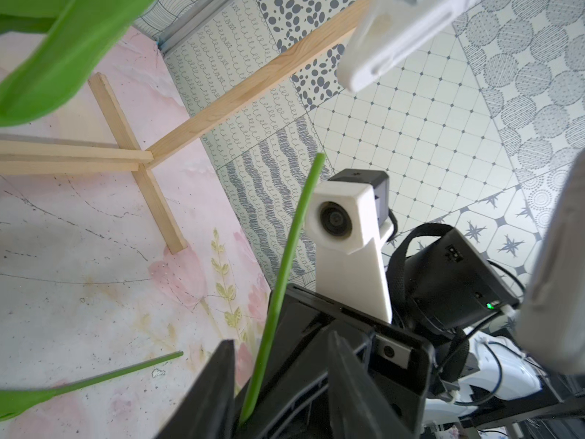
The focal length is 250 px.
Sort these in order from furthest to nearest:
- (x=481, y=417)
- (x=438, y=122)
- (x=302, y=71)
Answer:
(x=302, y=71) → (x=438, y=122) → (x=481, y=417)

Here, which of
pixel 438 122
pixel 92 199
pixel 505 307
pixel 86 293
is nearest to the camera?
pixel 505 307

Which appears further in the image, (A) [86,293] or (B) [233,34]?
(B) [233,34]

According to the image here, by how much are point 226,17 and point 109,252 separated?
619 mm

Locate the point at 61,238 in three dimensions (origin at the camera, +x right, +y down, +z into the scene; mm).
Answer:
(-237, 18, 243)

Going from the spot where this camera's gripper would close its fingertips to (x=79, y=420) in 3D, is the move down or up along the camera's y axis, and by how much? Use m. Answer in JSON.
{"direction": "down", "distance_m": 0.113}

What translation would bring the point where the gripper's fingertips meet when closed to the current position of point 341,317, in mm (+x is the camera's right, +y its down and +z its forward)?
(32, 4, 49)

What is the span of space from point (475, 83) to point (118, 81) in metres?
0.70

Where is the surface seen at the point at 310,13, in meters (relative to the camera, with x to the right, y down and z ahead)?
(0.041, -0.456, 0.575)

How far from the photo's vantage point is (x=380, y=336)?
146mm

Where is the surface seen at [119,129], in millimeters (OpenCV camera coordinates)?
(-256, -125, 352)

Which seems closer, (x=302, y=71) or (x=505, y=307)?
(x=505, y=307)

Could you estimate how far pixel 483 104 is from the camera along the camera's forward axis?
0.54 metres

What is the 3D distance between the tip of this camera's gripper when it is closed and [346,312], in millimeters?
75

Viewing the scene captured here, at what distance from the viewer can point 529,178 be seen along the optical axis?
54.5cm

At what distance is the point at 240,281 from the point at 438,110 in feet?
1.83

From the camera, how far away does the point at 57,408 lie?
197 millimetres

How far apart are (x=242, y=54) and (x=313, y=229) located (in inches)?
25.39

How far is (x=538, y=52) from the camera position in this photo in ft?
1.65

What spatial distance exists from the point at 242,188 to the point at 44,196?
18.22 inches

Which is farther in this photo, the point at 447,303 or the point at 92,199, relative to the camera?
the point at 92,199

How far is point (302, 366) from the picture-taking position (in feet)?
0.39

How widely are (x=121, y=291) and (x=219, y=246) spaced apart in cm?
22.6

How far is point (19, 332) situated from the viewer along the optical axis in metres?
0.19

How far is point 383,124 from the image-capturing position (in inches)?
22.93

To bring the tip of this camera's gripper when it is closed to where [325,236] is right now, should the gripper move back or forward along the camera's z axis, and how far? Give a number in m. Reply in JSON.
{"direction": "forward", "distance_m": 0.041}

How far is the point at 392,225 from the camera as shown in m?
0.15
